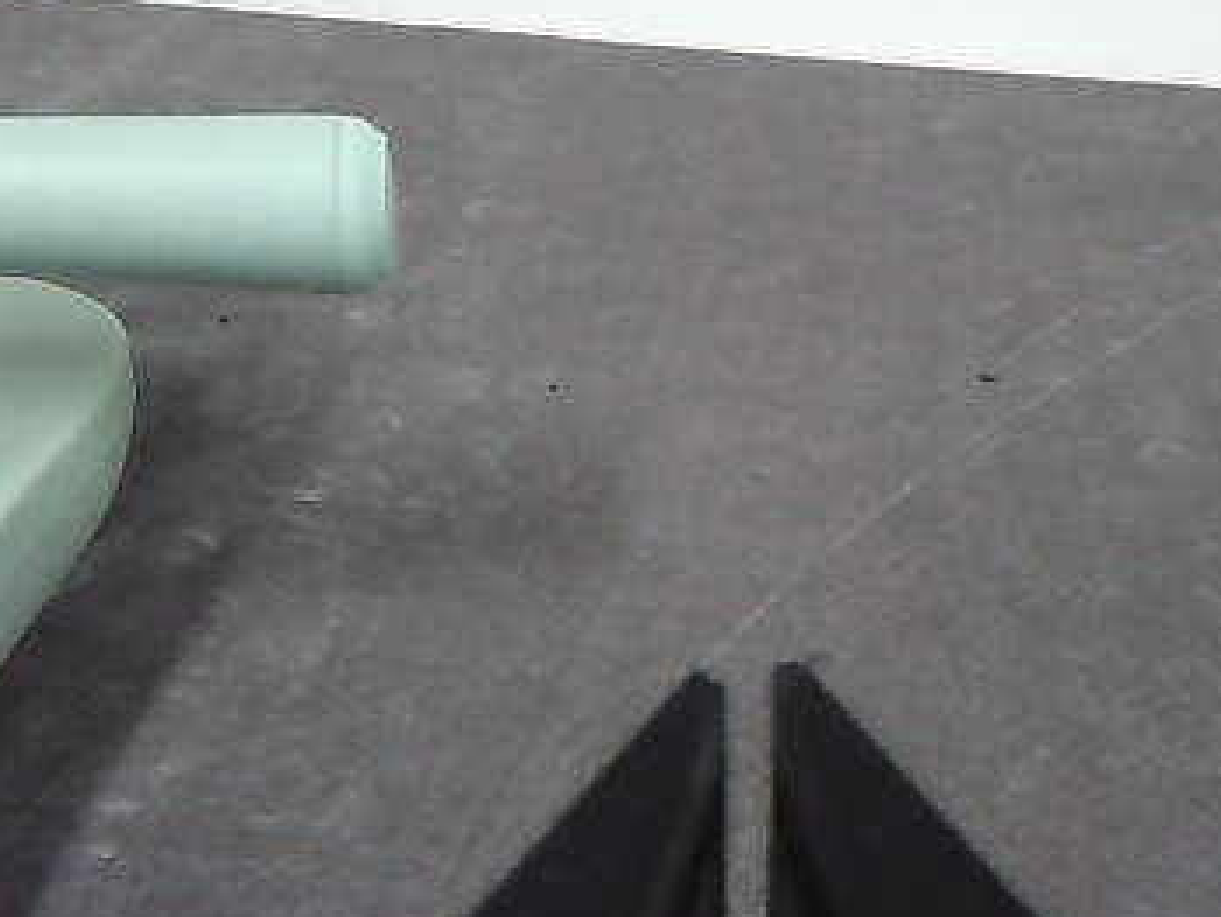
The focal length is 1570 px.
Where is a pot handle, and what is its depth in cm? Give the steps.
Position in the image: (155, 194)
Edges: (148, 117), (148, 278)
Size in pixels = 278 - 117 = 161 px
True size ≈ 2.8 cm
Distance = focal length * true size / size in pixels = 1570 * 2.8 / 161 = 27.3 cm
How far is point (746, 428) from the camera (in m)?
0.434
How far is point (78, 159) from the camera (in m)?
0.266
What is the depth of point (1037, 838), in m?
0.307
